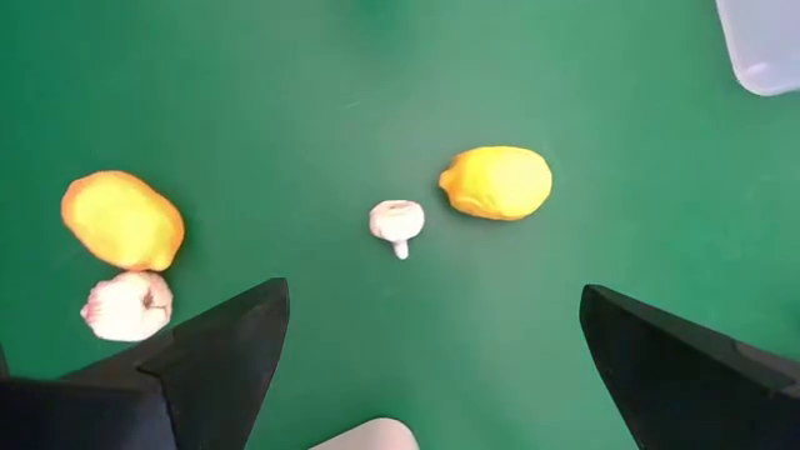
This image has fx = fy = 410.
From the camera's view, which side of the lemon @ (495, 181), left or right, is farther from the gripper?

right

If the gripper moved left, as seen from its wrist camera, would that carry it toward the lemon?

no

